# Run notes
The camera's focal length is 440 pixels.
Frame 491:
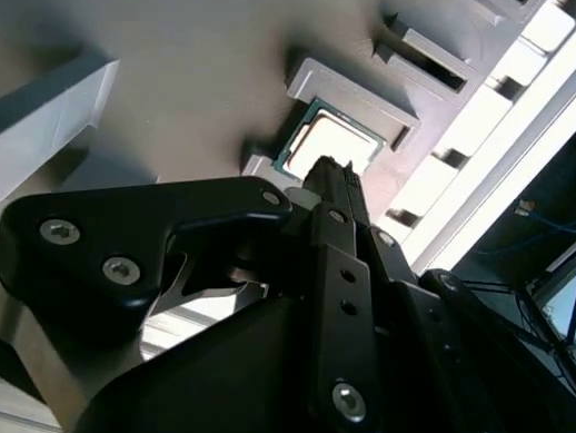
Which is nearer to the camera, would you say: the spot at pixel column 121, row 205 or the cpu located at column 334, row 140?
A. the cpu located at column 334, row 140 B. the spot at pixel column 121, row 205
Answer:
B
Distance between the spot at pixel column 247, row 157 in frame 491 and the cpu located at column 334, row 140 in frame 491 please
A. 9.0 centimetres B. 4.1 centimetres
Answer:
B
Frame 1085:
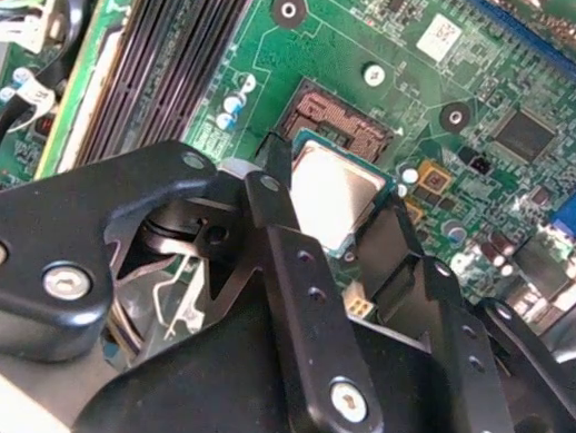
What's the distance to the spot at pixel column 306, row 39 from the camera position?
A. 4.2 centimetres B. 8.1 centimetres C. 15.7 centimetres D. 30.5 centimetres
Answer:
C
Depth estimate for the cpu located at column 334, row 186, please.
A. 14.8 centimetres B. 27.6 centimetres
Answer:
A
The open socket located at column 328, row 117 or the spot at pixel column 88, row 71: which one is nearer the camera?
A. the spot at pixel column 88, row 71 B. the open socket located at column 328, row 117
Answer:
A
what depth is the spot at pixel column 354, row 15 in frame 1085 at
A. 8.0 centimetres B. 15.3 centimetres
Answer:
B
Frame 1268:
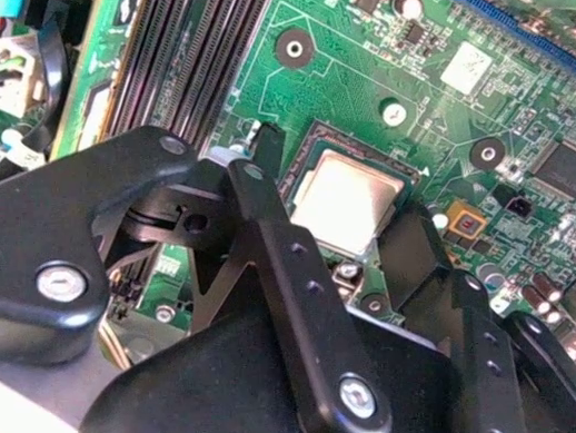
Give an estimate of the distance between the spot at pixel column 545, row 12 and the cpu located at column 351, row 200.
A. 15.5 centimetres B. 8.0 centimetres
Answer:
B
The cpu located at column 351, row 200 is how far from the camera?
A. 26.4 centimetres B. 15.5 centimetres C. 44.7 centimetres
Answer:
B
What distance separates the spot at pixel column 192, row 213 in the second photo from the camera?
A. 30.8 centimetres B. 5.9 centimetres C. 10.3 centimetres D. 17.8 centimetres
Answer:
C
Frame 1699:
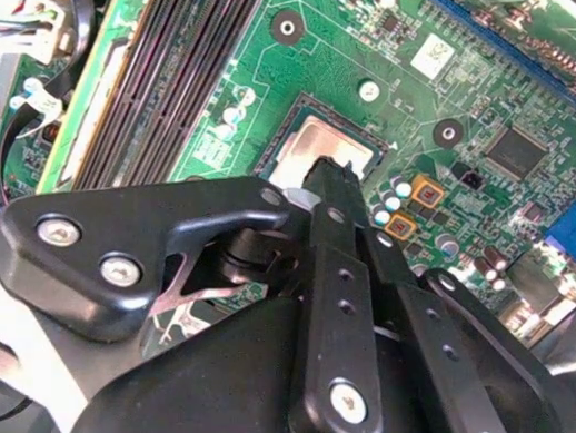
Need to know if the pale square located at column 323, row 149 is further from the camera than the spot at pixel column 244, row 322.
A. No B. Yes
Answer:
B
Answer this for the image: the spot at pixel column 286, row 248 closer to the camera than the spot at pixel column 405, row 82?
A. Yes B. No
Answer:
A
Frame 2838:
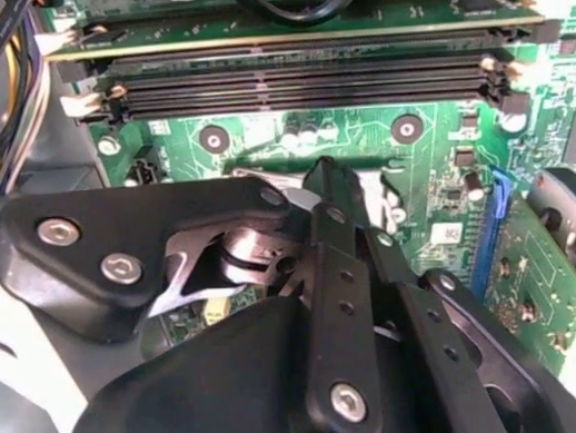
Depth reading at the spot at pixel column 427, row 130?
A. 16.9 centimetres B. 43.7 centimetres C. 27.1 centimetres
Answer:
A
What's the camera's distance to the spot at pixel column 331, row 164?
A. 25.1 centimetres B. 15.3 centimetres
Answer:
B
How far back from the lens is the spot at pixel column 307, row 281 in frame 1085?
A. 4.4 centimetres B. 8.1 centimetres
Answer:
B
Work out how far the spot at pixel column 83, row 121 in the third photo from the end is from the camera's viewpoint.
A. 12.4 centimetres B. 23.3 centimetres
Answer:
A
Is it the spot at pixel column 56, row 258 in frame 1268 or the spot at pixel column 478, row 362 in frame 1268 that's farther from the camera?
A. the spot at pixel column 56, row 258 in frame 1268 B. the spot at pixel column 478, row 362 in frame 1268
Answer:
B
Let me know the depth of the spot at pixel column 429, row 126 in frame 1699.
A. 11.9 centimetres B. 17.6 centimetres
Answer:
B
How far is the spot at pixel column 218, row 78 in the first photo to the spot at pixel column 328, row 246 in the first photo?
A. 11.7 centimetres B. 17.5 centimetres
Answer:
A
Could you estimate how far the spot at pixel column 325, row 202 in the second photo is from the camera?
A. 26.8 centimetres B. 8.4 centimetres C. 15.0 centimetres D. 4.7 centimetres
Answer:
C
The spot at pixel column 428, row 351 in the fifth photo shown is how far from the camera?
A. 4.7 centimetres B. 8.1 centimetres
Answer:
B
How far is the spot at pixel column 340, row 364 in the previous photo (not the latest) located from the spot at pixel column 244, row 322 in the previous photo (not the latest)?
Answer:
1.8 centimetres
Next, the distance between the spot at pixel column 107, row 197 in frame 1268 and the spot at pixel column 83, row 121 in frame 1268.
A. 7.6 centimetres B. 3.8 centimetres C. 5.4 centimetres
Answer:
C
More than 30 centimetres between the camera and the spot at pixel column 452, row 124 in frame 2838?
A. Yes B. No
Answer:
B
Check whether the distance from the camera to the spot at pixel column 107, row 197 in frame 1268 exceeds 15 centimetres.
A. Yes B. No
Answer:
B
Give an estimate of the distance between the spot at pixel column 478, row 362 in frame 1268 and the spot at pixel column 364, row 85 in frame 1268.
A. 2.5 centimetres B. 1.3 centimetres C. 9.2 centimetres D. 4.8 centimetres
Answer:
C
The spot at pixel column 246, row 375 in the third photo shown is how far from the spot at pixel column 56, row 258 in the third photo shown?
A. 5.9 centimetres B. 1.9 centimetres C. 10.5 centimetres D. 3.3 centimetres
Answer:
D
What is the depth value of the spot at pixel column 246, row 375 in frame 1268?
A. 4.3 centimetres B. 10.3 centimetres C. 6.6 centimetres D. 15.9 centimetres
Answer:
C
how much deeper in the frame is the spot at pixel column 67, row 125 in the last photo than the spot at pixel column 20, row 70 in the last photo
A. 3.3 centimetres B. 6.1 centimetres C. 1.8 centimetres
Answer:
A
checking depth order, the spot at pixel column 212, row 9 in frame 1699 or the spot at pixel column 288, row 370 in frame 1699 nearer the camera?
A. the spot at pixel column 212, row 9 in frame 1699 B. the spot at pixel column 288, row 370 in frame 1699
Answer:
B
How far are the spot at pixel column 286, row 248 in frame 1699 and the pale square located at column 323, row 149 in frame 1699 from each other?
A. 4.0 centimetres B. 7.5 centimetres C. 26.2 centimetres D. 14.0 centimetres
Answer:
B
